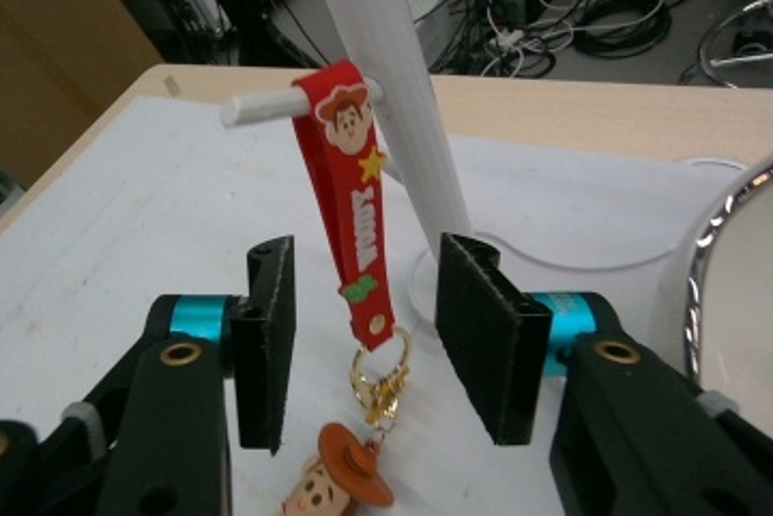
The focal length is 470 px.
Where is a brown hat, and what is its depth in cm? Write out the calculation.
Position in the image: (348, 456)
Edge pixels: (331, 474), (374, 459)
Span in pixels = √((374 − 331)² + (474 − 459)²) = 46 px
True span ≈ 1.9 cm
Depth = focal length × true span ÷ span in pixels = 470 × 1.9 ÷ 46 = 19.4 cm
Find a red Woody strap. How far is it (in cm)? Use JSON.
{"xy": [338, 136], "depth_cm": 12.2}
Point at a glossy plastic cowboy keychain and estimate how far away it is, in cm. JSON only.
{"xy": [340, 484], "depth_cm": 18.2}
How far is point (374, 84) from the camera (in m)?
0.135
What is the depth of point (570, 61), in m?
1.224
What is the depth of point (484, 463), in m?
0.192
